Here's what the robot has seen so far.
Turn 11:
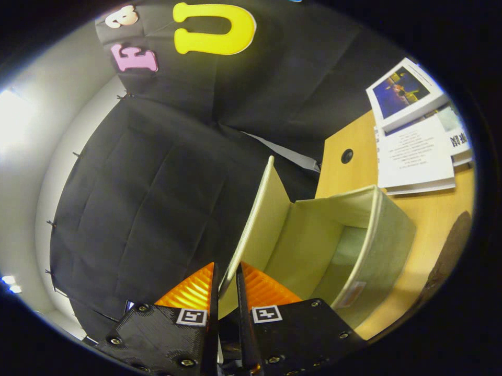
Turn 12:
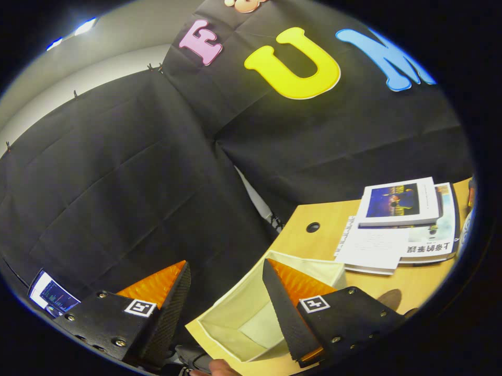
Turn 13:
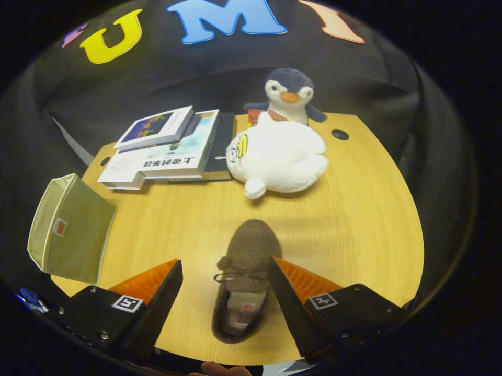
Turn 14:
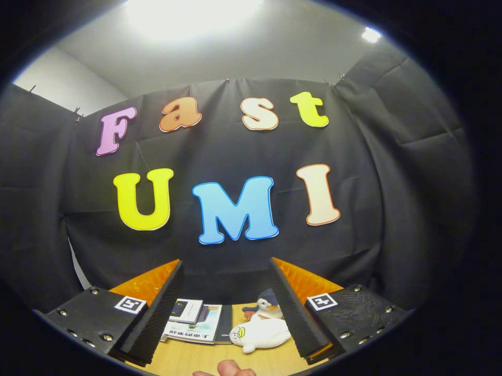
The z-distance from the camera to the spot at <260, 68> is one hundred nineteen centimetres.
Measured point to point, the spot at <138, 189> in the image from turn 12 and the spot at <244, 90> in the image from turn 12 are seventy-one centimetres apart.
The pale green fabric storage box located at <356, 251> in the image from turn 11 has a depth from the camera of twenty-six centimetres.
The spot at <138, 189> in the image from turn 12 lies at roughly sixty-nine centimetres from the camera.
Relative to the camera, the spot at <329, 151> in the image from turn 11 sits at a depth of sixty-five centimetres.
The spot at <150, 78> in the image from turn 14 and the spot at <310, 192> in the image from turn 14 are one hundred ninety-three centimetres apart.
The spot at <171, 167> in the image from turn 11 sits eighty-two centimetres from the camera.
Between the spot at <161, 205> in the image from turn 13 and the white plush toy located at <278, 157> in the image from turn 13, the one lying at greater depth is the spot at <161, 205> in the image from turn 13.
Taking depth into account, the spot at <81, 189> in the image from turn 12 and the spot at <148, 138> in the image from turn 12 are forty-seven centimetres apart.
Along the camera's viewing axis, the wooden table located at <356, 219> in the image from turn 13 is twenty-nine centimetres out.
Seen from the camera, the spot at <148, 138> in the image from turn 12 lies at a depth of seventy-four centimetres.
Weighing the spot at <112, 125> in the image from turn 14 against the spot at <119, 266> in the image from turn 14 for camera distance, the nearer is the spot at <119, 266> in the image from turn 14.
